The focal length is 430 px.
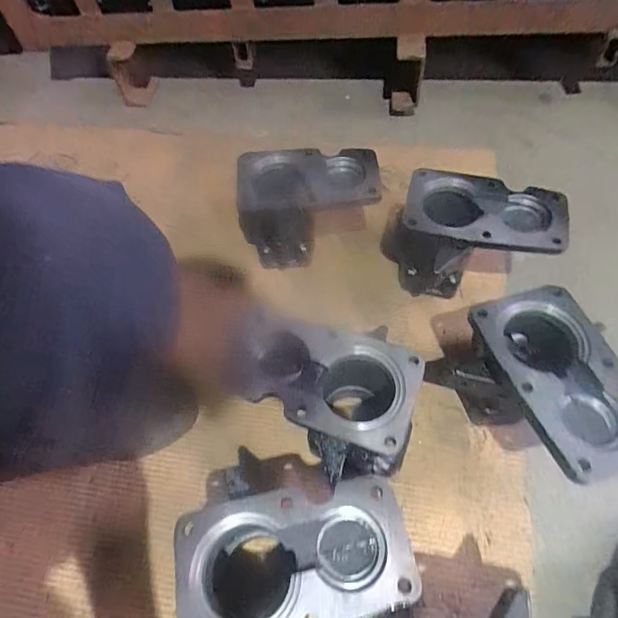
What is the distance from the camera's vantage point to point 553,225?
0.51 meters

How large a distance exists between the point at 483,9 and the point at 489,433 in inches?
26.02

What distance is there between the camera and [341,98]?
885mm

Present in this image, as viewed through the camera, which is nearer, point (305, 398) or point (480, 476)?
point (305, 398)

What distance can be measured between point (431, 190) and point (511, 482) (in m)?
0.36

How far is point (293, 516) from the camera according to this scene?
1.160ft

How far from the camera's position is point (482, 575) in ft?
1.42

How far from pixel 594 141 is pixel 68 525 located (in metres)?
1.04

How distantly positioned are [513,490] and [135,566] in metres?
0.42

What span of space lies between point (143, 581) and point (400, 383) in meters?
0.34

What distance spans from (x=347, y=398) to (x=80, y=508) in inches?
13.27

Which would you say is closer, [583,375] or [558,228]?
[583,375]

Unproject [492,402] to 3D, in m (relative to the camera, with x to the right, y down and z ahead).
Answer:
(0.200, 0.103, 0.475)

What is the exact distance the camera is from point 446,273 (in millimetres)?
572

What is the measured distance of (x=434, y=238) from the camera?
53.2 centimetres

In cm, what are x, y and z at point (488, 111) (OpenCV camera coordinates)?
(31.7, -34.8, 78.8)

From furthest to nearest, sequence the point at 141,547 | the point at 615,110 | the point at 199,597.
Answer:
the point at 615,110 > the point at 141,547 > the point at 199,597

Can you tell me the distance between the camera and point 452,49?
29.61 inches

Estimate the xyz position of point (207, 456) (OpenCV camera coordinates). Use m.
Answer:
(-0.124, 0.179, 0.511)

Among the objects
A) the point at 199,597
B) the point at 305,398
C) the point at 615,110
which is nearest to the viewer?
the point at 199,597

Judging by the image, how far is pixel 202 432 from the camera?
521 millimetres

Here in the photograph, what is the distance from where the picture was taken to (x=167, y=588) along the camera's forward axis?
17.22 inches

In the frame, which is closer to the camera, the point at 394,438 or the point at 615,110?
the point at 394,438
